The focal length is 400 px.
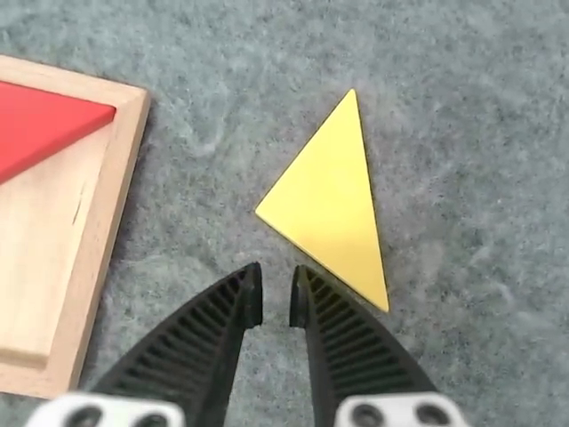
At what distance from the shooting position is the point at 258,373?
16.4cm

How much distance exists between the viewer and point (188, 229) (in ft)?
0.548

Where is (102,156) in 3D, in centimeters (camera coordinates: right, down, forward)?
(-7.7, -2.3, 16.3)

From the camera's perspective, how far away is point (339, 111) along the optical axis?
7.03 inches

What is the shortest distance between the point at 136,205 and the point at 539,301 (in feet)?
0.594

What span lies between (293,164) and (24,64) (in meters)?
0.117

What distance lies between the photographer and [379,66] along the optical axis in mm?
189

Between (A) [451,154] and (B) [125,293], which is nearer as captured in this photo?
(B) [125,293]

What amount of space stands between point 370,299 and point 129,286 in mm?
98

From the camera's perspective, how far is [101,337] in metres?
0.159

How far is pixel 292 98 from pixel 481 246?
10.8cm

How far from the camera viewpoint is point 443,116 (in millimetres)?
189

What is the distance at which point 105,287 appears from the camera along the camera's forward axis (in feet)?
0.529

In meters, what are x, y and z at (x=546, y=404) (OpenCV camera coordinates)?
(0.110, 0.083, 0.174)

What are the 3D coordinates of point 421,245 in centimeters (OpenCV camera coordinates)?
(5.7, 1.4, 17.8)

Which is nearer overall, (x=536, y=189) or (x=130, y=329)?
(x=130, y=329)

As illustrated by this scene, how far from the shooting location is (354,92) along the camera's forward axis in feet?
0.599

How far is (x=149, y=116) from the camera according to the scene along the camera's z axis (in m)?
0.171

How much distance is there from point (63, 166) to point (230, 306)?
0.334 feet

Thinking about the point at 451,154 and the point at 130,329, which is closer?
the point at 130,329

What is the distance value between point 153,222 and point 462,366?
14.4cm
